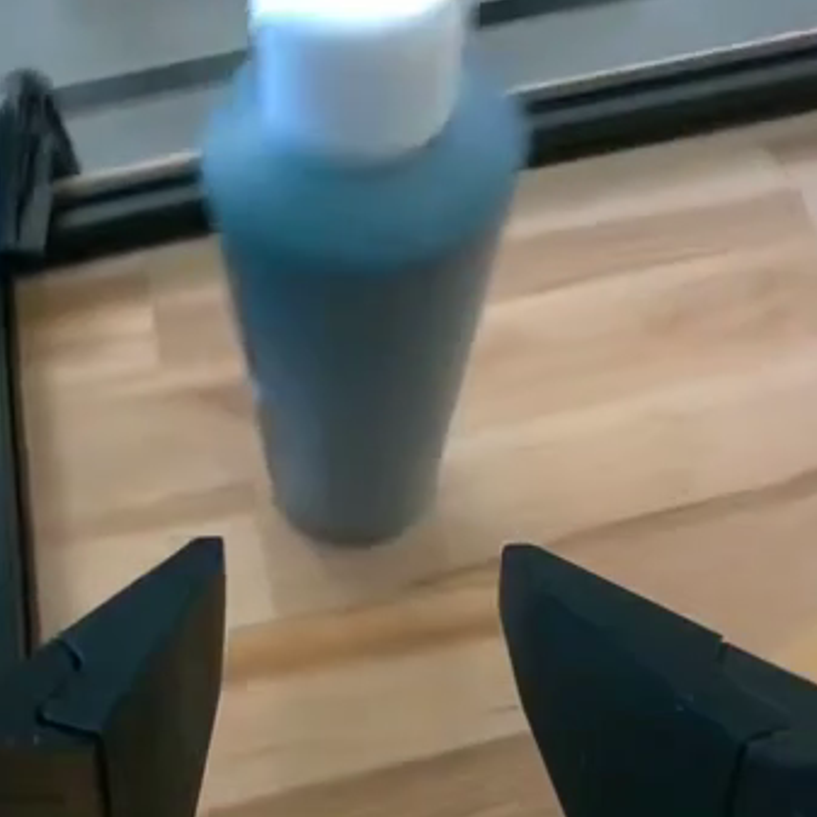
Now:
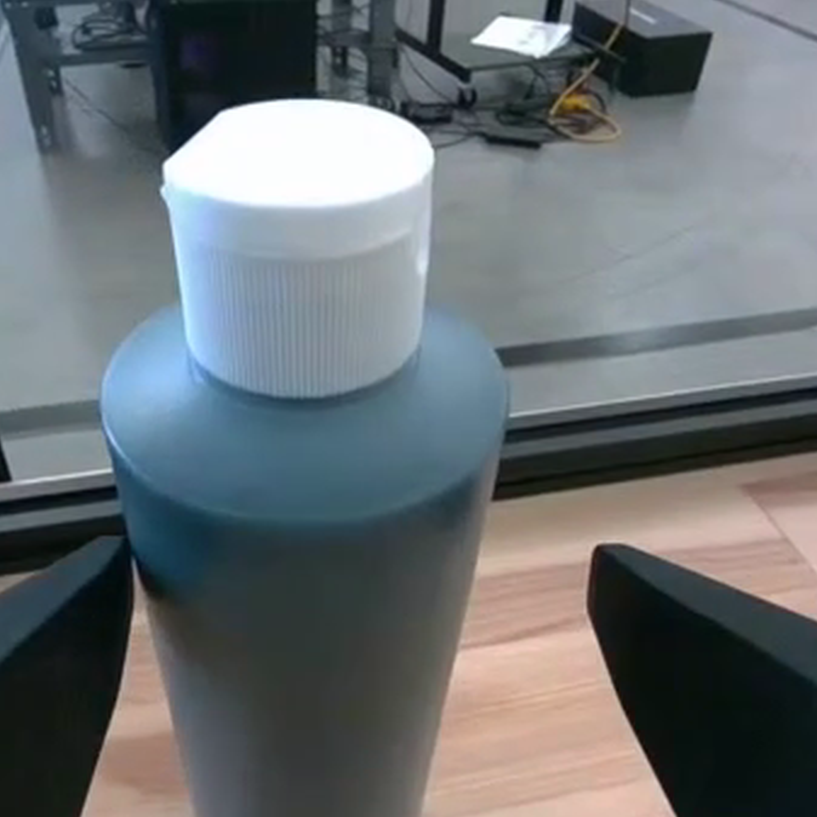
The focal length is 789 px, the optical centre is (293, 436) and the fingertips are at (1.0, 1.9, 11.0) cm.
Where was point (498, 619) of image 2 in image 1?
[532, 274]
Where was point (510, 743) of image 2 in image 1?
[530, 372]
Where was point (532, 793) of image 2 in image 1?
[541, 410]
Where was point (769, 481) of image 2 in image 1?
[791, 137]
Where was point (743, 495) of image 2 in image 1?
[765, 153]
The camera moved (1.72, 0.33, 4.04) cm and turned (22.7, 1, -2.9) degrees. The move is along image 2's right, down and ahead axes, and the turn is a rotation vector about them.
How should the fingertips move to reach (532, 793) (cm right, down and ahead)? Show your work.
Match in image 1: (541, 410)
Lens distortion: too large to triangulate
Depth ≈ 19.0 cm
Right of the camera = (x − centre x) × depth / focal length = (532 − 293) × 19.0 / 789 = 5.8 cm
Down from the camera = (y − centre y) × depth / focal length = (793 − 436) × 19.0 / 789 = 8.6 cm
Offset = (right, down, depth) − fingertips = (5.8, 8.6, 19.0) − (1.0, 1.9, 11.0) = (4.8, 6.7, 8.0) cm
Is that point where the fingertips would close? no
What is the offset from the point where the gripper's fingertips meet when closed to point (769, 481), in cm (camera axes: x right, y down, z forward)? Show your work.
Match in image 1: (791, 137)
Lens distortion: small, but the parallax is too slight for a reliable depth
Depth ≈ 26.7 cm
Right of the camera ≈ 16.3 cm
Down from the camera ≈ 1.5 cm
Offset = (right, down, depth) − fingertips = (16.3, 1.5, 26.7) − (1.0, 1.9, 11.0) = (15.3, -0.4, 15.7) cm
Is that point where the fingertips would close? no
